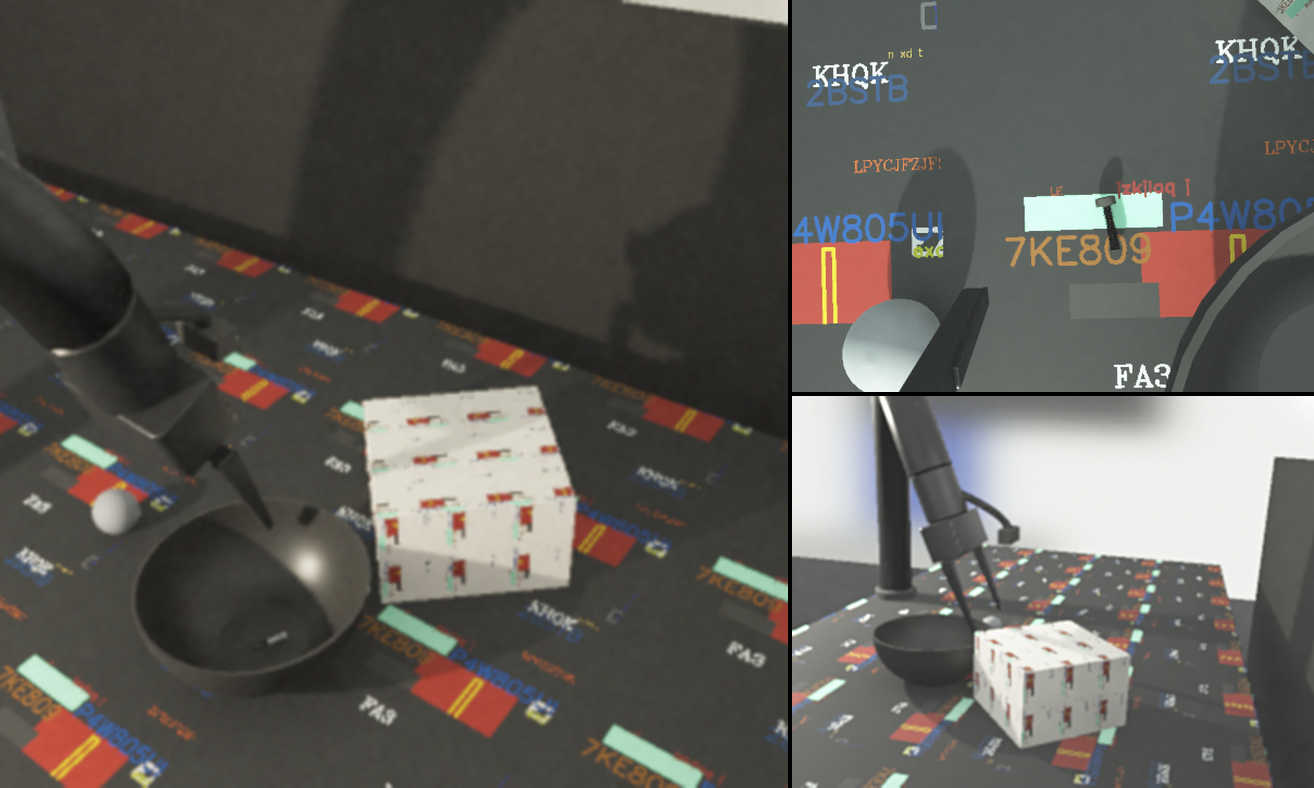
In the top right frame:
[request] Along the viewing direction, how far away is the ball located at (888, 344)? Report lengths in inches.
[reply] 6.4 in.
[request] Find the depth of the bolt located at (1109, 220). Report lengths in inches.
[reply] 7.2 in.
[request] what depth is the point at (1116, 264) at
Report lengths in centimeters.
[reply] 19.0 cm.
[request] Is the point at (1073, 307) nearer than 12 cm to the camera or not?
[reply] No.
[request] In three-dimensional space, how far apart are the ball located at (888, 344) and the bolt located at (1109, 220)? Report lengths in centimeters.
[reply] 10.3 cm.
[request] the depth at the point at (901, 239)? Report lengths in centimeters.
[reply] 20.4 cm.
